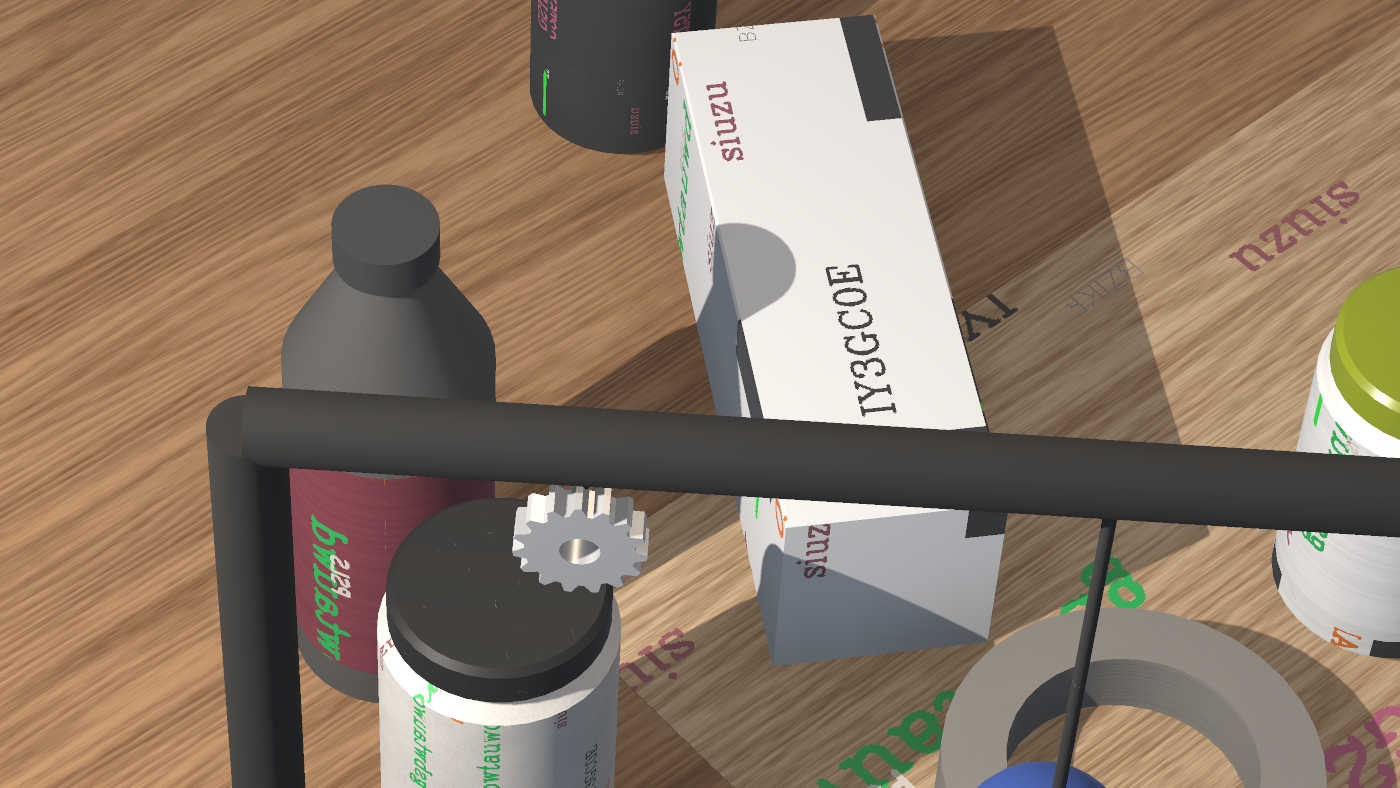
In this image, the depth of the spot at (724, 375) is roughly 134 centimetres.
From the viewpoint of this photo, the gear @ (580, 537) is 89 centimetres away.
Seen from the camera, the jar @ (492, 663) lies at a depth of 114 centimetres.
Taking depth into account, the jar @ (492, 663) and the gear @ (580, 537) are 26 centimetres apart.
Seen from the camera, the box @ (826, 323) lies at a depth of 130 centimetres.
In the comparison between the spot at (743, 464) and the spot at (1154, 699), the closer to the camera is the spot at (743, 464).
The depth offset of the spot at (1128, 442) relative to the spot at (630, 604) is -45 centimetres.
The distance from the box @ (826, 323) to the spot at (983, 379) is 10 centimetres.
